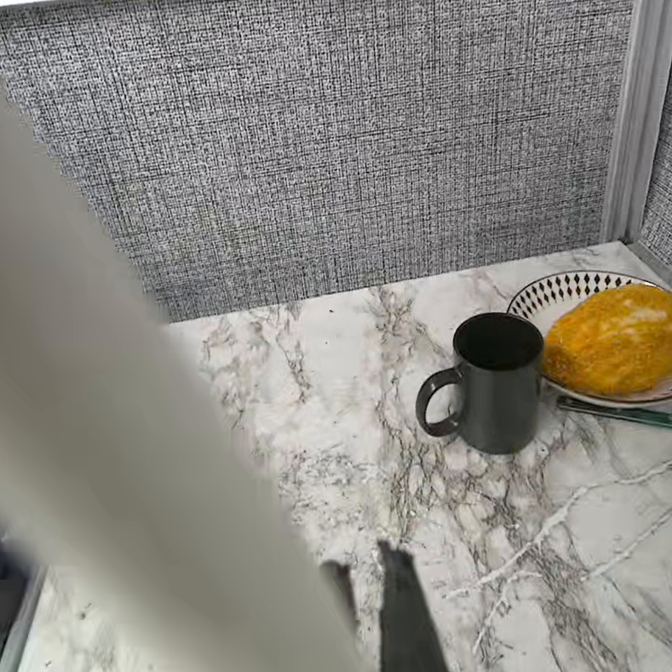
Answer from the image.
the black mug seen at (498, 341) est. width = 0.091 meters
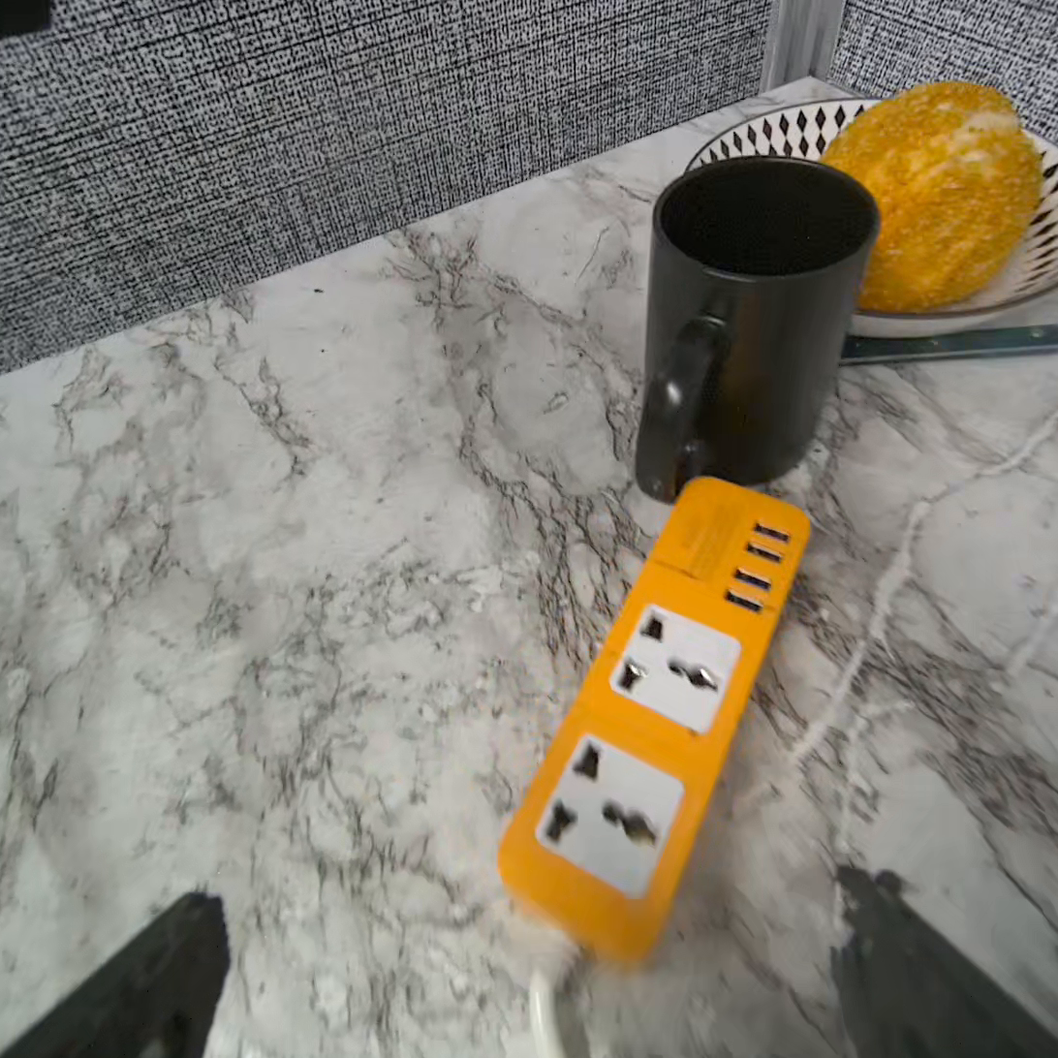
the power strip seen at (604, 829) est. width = 0.047 meters
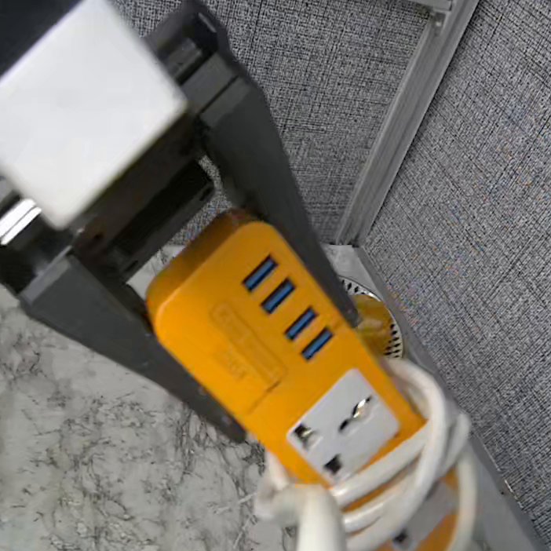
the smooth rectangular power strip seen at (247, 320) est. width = 0.046 meters
